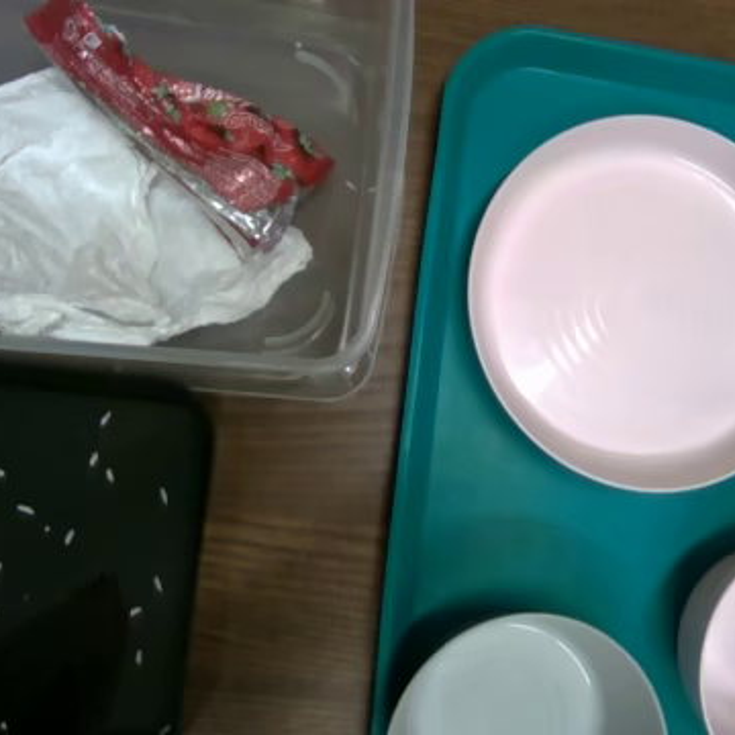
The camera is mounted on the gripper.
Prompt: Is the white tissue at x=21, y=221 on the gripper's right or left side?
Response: That's left.

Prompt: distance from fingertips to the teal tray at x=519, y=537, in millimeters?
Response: That's about 237 millimeters.

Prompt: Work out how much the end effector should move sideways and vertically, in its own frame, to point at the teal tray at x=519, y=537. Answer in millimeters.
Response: The gripper should go 36 millimeters to the right and 145 millimeters down.

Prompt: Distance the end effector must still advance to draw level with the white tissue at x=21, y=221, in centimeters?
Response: 21.0 centimeters more.

